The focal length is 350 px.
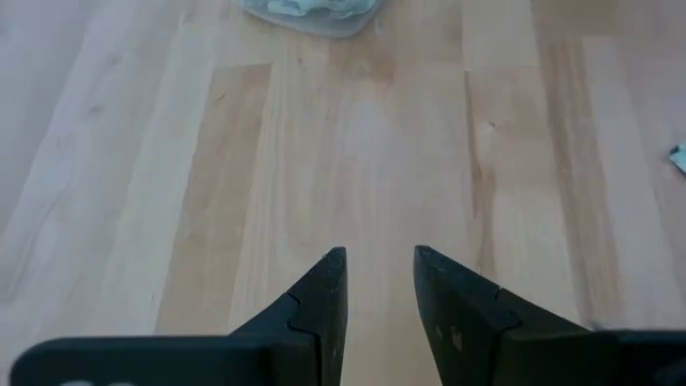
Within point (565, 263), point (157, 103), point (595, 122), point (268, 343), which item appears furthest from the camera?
point (157, 103)

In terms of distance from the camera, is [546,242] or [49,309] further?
[49,309]

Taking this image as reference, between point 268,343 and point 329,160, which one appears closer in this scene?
point 268,343

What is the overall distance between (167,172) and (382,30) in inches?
7.37

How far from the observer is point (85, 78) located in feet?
0.97

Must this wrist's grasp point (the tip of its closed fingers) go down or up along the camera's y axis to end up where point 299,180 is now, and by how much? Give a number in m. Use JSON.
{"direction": "up", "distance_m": 0.030}

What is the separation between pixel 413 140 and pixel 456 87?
4.9 cm

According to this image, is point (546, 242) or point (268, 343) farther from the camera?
point (546, 242)

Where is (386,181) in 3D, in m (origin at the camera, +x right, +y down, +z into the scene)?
(0.025, -0.009, 0.215)

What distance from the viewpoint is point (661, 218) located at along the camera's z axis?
181 mm

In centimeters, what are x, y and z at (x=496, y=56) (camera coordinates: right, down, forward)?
(10.2, -9.5, 23.2)

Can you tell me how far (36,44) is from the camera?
0.32m

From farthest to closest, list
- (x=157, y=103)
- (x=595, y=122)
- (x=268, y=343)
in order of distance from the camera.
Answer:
(x=157, y=103) → (x=595, y=122) → (x=268, y=343)

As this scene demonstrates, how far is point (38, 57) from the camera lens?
1.034 ft

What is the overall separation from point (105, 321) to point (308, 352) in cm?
22.5

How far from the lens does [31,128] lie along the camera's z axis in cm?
28.5

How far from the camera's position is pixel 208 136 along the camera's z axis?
0.822 feet

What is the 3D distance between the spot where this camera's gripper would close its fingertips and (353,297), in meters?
0.09

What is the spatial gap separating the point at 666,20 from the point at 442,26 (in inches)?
5.46

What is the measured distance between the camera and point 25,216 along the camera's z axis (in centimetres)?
25.4

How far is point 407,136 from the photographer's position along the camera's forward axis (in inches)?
8.78

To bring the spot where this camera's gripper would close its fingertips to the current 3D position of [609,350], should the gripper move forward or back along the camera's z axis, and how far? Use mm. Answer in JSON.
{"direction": "back", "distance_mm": 73}

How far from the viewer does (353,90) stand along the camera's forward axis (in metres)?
0.24

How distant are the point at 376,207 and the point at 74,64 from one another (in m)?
0.30

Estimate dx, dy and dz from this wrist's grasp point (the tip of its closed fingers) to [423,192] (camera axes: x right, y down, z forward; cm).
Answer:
(3.7, -2.2, 9.9)

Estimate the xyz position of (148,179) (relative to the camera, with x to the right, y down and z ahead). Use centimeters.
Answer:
(-14.1, -1.2, 24.6)

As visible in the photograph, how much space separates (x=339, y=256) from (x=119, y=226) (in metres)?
0.21
